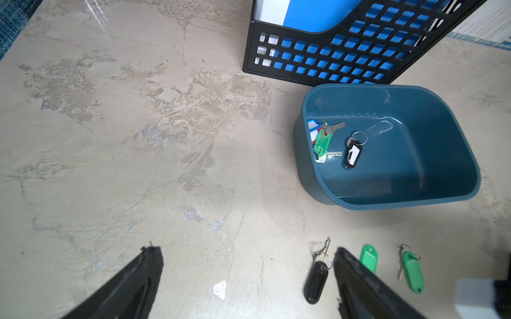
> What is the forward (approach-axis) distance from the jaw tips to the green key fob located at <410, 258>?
roughly 102 mm
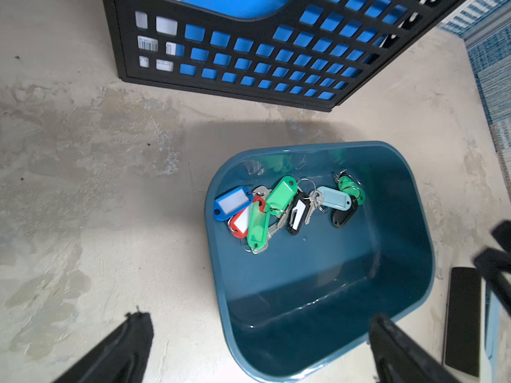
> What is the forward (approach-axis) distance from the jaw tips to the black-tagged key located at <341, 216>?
roughly 180 mm
